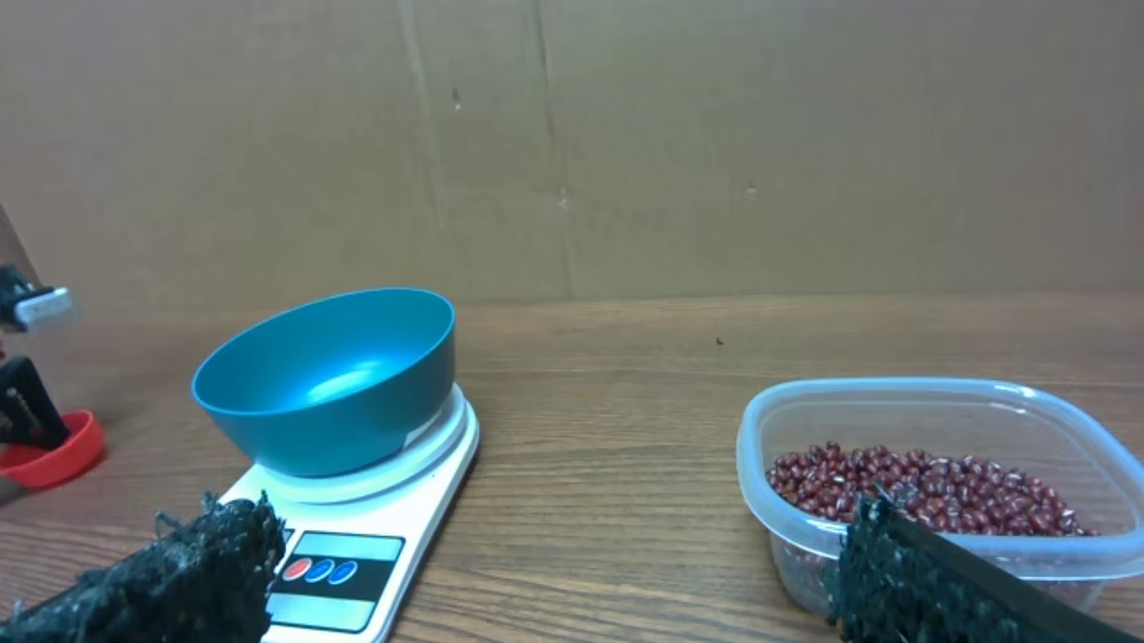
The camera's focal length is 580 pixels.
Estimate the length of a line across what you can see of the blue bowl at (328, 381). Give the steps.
True size: about 13.7 cm
Opposite edges: (220, 426), (452, 343)
Size in pixels = sqrt((452 - 220)^2 + (426 - 343)^2) = 246 px
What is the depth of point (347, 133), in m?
0.64
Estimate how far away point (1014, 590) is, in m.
0.07
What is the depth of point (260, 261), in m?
0.74
